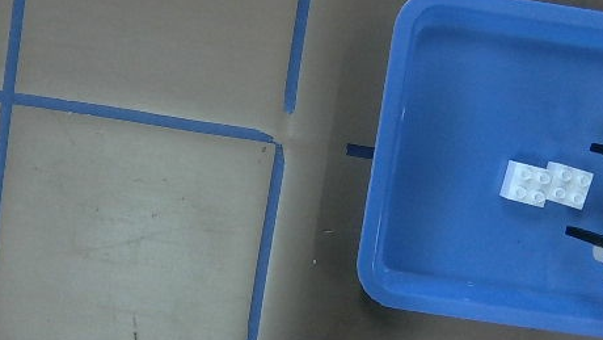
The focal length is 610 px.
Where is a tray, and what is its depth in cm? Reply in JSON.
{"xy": [498, 79], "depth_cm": 52.0}
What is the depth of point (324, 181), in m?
0.528
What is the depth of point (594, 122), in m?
0.523
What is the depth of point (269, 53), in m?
0.520
